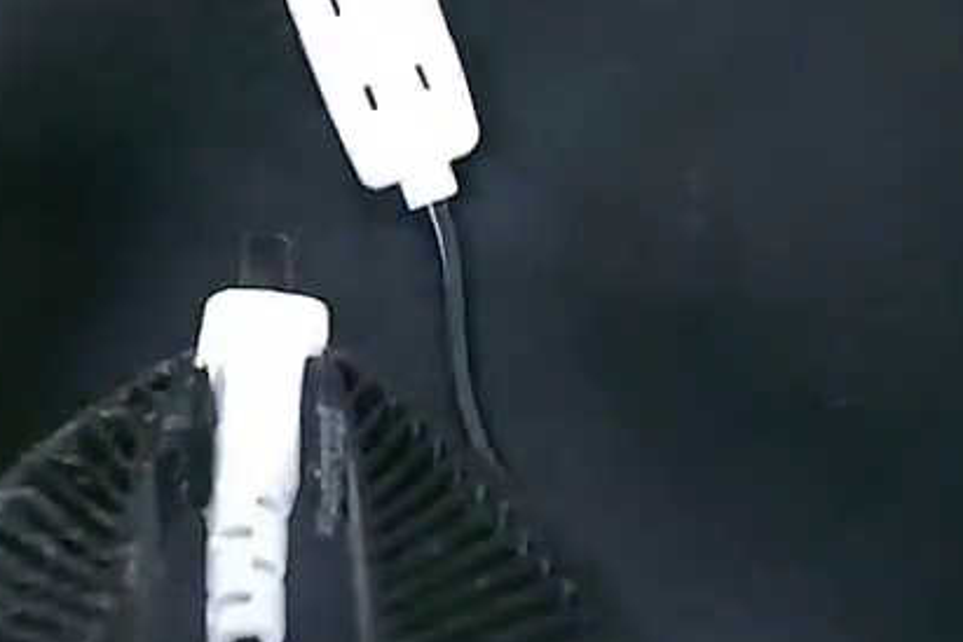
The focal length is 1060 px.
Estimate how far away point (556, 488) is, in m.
0.256
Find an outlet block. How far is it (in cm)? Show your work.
Position in the image: (387, 62)
Edge pixels: (324, 101), (456, 51)
Size in pixels = √((456 - 324)² + (101 - 51)²) = 141 px
Actual size ≈ 2.9 cm
Distance from the camera = focal length · actual size / size in pixels = 1060 · 2.9 / 141 = 21.8 cm
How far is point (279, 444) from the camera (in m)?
0.130
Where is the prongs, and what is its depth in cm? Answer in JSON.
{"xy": [270, 256], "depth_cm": 14.9}
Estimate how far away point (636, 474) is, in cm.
25.6
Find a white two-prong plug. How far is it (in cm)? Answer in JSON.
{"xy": [254, 460], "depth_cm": 12.8}
